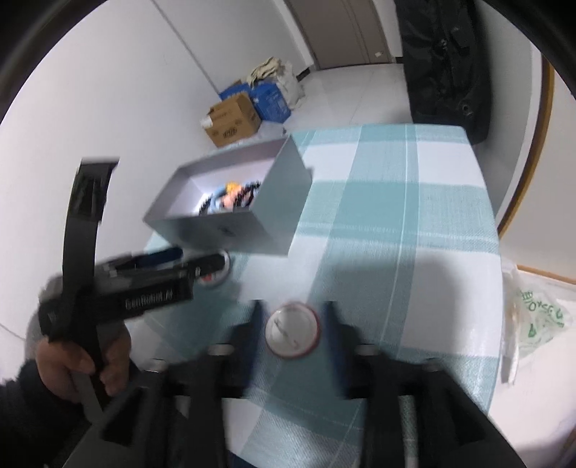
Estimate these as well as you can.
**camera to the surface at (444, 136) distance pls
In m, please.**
0.195 m

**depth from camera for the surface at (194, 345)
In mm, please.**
178 mm

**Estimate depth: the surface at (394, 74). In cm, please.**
126.9 cm

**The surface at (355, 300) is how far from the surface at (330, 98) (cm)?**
161.4 cm

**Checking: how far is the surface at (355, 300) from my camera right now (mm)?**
149 mm

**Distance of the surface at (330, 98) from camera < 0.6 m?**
no

